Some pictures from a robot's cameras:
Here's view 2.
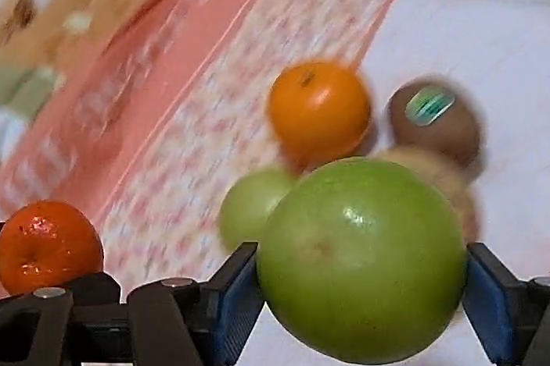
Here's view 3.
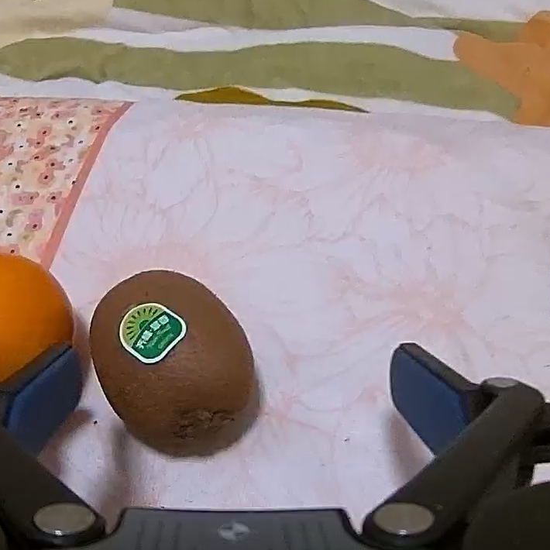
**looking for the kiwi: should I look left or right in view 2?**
Right

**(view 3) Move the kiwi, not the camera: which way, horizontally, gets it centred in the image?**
Right

